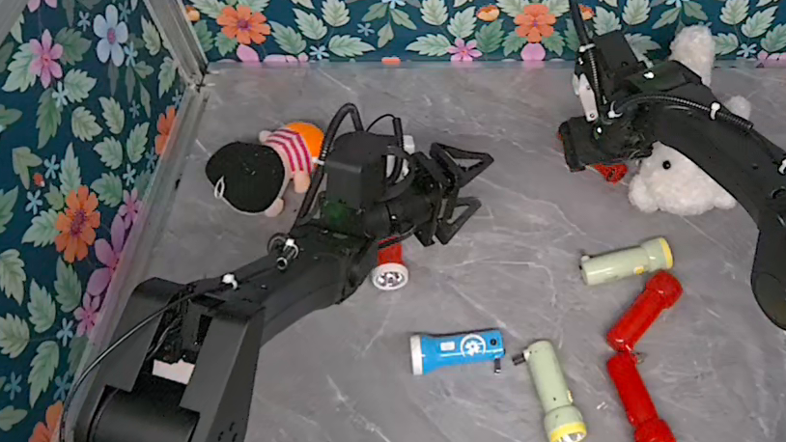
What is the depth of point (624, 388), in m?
0.856
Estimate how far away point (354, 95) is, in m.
1.195
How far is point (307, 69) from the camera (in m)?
1.240
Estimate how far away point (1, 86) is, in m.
0.812
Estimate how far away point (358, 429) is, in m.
0.854
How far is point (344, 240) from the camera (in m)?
0.702
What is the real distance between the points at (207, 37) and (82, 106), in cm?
29.6
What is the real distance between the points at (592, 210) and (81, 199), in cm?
70.9
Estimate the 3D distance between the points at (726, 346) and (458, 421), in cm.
35.6
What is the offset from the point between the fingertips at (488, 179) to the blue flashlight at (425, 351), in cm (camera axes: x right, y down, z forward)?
-7.6, 20.9, -2.7
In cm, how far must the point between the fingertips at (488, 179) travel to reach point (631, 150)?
19.5
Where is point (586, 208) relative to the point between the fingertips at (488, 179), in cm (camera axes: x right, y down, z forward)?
14.3, 5.4, 15.0
